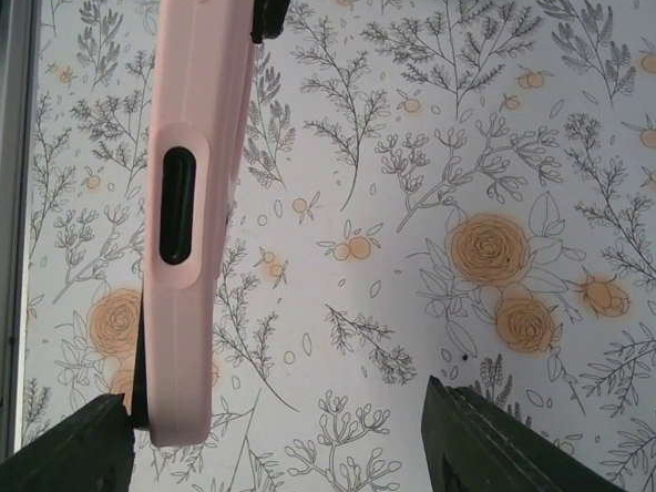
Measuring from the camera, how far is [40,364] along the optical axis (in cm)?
25.4

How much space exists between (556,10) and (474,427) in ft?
0.984

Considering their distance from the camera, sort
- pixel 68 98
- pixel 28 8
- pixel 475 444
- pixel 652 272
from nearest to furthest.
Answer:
pixel 475 444 < pixel 652 272 < pixel 68 98 < pixel 28 8

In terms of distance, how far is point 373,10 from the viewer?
1.031 feet

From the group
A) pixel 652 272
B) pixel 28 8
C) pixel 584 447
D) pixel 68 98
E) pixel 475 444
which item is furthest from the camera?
pixel 28 8

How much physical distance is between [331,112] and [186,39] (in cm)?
22.8

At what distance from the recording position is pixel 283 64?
30.7 centimetres

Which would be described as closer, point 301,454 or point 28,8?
point 301,454

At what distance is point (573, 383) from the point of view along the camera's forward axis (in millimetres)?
229

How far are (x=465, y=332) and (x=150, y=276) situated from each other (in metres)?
0.193

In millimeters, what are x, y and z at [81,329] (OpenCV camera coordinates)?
(-142, 48, 259)

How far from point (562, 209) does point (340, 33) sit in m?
0.172

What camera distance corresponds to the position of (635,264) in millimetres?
245

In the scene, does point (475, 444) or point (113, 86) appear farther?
point (113, 86)

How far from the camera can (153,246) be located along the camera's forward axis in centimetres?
7.7

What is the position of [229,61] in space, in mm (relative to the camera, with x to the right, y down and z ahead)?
(-15, -29, 72)

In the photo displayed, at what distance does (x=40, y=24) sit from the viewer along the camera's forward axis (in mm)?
345

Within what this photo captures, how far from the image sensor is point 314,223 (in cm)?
26.7

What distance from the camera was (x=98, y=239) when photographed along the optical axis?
0.277 meters

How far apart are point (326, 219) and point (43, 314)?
0.175m

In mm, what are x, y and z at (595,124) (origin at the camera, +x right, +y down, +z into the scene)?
(143, -65, 272)

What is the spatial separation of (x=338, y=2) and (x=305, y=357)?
233 millimetres

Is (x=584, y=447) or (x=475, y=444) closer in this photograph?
(x=475, y=444)
